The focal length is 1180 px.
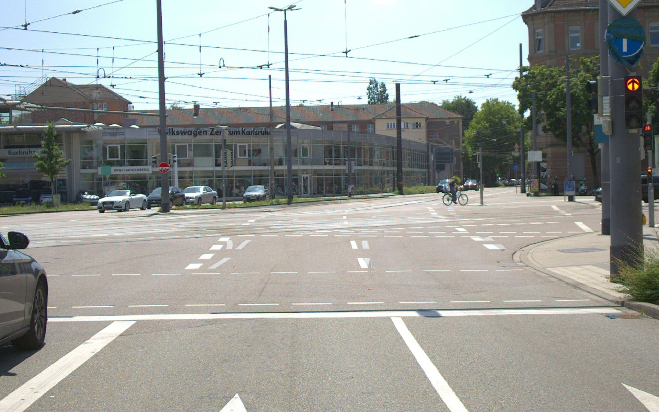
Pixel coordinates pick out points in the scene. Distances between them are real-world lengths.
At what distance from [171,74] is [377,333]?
176 ft

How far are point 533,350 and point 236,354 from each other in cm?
283

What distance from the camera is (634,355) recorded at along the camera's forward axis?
1083cm

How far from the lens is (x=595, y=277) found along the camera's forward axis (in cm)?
1954

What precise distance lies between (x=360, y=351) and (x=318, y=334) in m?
1.37

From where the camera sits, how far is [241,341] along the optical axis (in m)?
11.6

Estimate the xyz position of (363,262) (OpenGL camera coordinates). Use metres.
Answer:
(0.72, -1.22, -23.70)

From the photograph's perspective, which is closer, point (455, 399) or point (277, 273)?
point (455, 399)

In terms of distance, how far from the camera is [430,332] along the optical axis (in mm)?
12551

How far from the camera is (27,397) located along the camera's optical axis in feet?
28.1

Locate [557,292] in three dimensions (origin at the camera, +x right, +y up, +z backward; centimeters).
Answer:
(342, -133, -1742)

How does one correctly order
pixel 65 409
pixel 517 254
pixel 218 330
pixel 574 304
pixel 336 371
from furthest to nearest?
pixel 517 254 > pixel 574 304 > pixel 218 330 > pixel 336 371 > pixel 65 409

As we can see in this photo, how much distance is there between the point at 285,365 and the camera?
1024 cm

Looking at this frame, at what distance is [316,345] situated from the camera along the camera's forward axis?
11.6 m

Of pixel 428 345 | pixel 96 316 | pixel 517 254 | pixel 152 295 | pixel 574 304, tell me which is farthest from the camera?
pixel 517 254

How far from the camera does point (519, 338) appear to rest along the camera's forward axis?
1205 centimetres

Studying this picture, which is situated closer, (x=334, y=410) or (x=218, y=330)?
(x=334, y=410)

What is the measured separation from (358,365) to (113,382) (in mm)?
2176

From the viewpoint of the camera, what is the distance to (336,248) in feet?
92.9

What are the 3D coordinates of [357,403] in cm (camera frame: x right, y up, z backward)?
(21, -144, -844)

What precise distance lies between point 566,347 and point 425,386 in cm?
270

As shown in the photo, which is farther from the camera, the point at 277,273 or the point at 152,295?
the point at 277,273

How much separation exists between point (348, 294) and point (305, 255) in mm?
9308
